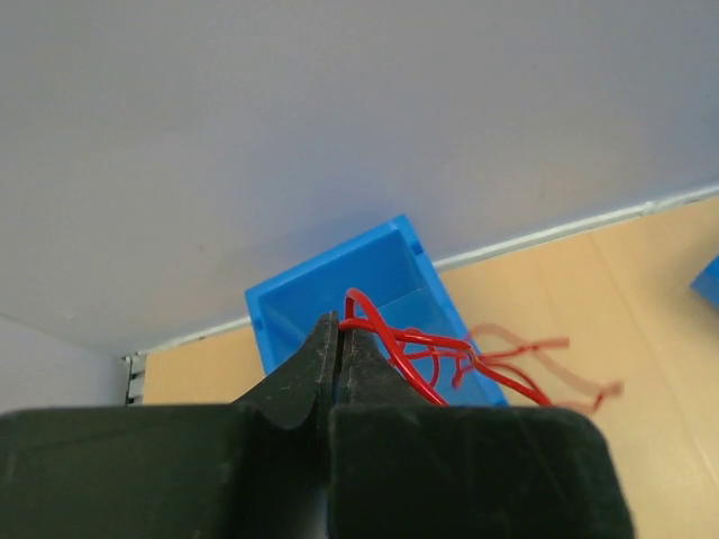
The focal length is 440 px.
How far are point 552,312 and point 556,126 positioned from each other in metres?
0.169

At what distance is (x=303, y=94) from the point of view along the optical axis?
26.3cm

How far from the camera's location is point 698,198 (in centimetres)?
41.2

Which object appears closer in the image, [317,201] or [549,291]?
[317,201]

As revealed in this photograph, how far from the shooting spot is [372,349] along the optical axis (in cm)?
10.8

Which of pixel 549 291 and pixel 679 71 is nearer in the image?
pixel 679 71

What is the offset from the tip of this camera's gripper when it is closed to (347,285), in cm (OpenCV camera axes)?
(-0.8, -0.7, 24.8)

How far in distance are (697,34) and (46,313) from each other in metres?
0.575

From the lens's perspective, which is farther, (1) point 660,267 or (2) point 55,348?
(2) point 55,348

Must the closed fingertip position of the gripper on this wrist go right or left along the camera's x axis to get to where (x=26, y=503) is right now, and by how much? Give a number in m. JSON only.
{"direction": "left", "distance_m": 0.017}

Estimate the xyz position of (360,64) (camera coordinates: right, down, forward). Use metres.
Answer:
(-0.002, -0.121, 0.251)

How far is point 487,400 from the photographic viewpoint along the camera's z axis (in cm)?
28.1

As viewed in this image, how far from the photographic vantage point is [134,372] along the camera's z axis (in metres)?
0.528

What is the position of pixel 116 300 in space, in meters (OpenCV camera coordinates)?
(-0.244, 0.024, 0.431)

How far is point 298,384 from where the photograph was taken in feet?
0.283

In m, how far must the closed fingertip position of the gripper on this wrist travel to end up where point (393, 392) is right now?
0.069

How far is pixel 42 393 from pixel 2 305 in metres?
0.095

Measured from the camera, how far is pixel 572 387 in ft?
1.210

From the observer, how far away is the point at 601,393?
36.1 cm

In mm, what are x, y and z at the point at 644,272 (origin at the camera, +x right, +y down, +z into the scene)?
(255, -3, 395)

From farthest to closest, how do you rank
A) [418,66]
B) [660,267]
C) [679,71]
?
1. [660,267]
2. [679,71]
3. [418,66]

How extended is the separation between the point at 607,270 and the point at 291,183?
29.8cm

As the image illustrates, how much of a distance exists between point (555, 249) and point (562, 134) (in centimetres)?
13.7

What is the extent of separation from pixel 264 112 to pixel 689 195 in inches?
15.76

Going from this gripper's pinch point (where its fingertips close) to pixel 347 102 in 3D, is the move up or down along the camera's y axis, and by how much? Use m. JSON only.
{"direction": "up", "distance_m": 0.124}

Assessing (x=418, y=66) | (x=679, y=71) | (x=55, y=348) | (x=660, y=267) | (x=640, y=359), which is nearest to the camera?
(x=418, y=66)

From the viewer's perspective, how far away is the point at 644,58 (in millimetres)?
278
